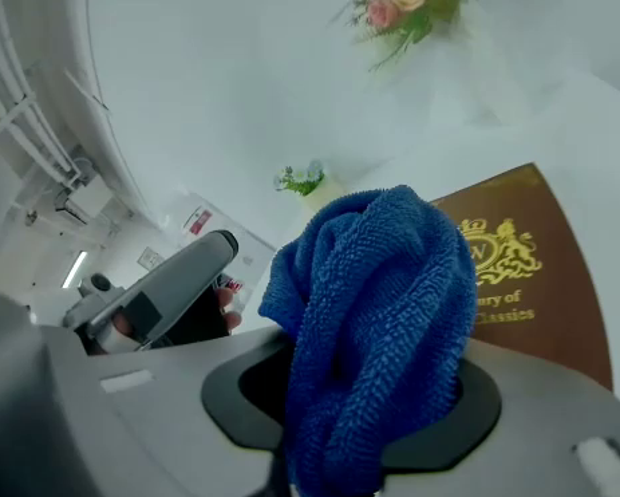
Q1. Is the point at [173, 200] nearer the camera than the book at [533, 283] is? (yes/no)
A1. No.

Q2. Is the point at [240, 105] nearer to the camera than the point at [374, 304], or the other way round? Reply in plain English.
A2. Out of the point at [374, 304] and the point at [240, 105], closest to the camera is the point at [374, 304].

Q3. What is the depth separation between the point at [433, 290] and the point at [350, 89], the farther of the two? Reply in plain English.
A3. The distance from the camera to the point at [350, 89] exceeds that to the point at [433, 290] by 27.2 cm.

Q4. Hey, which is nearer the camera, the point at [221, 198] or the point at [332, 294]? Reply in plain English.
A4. The point at [221, 198] and the point at [332, 294] differ in depth, and the closer of them is the point at [332, 294].

